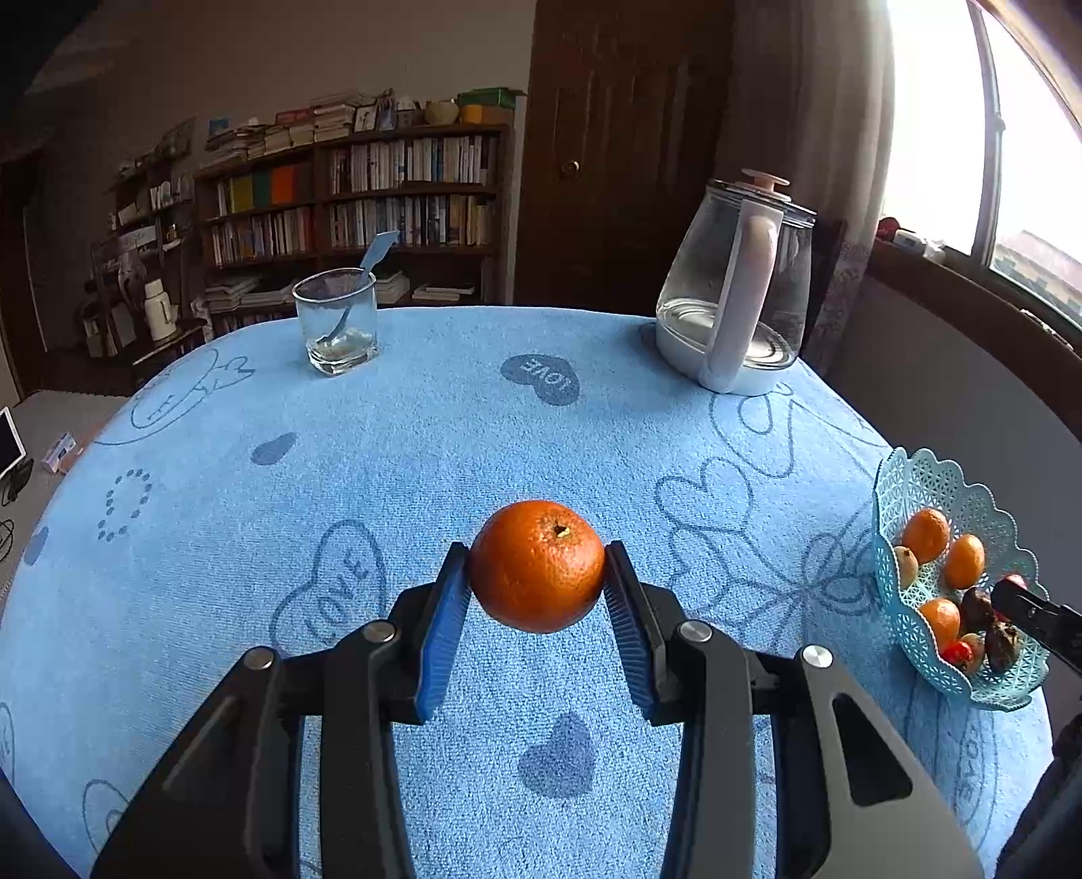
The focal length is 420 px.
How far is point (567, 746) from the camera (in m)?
0.133
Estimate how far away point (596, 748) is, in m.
0.132
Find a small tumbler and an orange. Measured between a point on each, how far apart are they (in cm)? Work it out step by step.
Small tumbler: pixel (336, 303), depth ≈ 28.7 cm
Orange: pixel (535, 556), depth ≈ 10.3 cm
Difference in the image plane ≈ 21.0 cm
Depth difference = 28.7 − 10.3 = 18.4 cm
Distance = √(difference in the image plane² + depth difference²) = √(21.0² + 18.4²) = 27.9 cm
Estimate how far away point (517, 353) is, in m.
0.369
